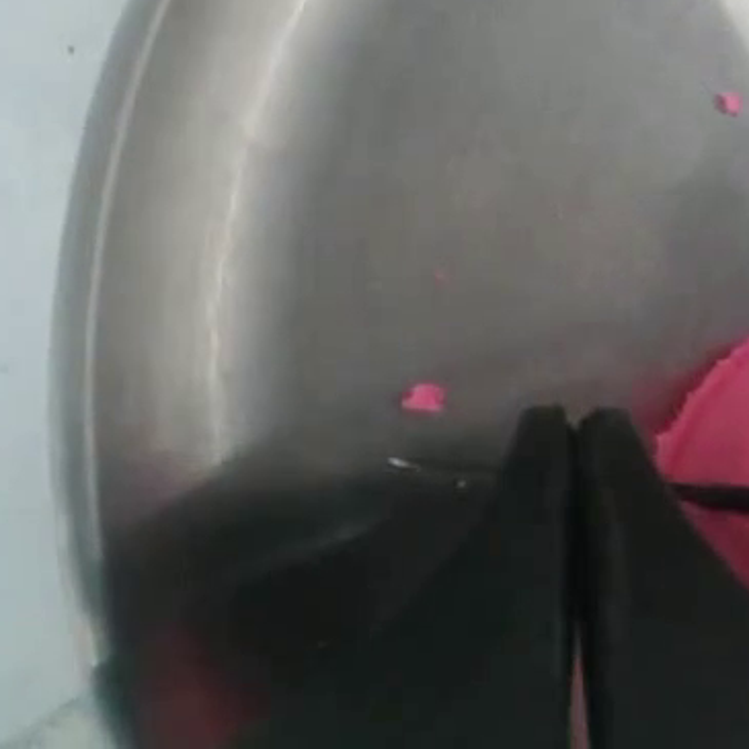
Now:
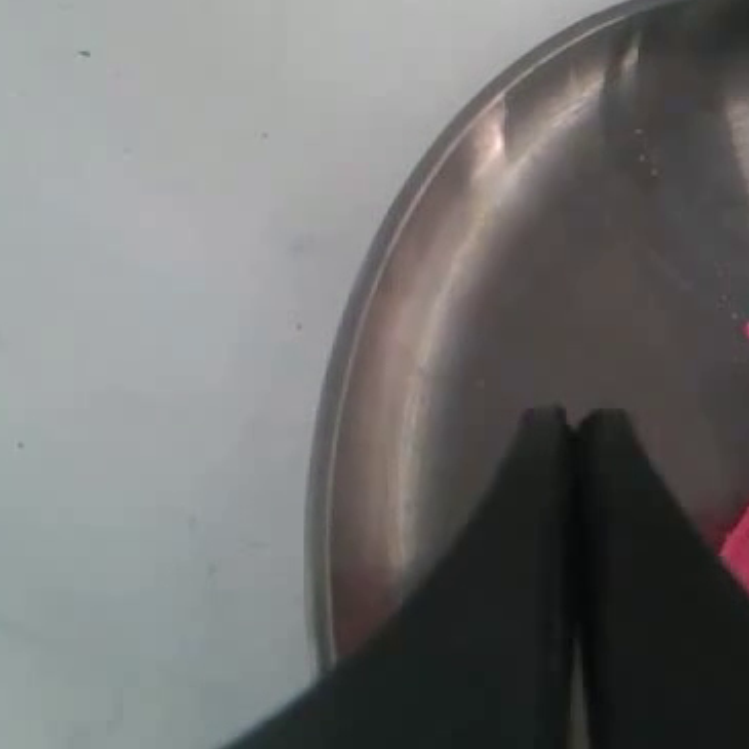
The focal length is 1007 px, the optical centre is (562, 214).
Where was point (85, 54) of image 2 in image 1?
out of view
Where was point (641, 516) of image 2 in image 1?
on the gripper
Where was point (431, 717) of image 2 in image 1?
on the gripper
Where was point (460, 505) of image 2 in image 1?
[313, 346]
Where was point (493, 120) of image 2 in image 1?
out of view
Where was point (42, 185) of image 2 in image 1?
out of view
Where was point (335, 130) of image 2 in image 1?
out of view
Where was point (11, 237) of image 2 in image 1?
out of view
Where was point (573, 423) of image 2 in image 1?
on the gripper
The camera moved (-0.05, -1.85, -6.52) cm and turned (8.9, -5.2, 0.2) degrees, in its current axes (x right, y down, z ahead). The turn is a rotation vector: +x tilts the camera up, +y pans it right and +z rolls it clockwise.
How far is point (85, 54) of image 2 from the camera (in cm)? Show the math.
In image 1: out of view, so can't triangulate
Depth by eye ≈ 20.2 cm
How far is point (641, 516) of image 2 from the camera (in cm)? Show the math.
In image 1: it moves with the camera, so can't triangulate
Depth by eye ≈ 9.0 cm
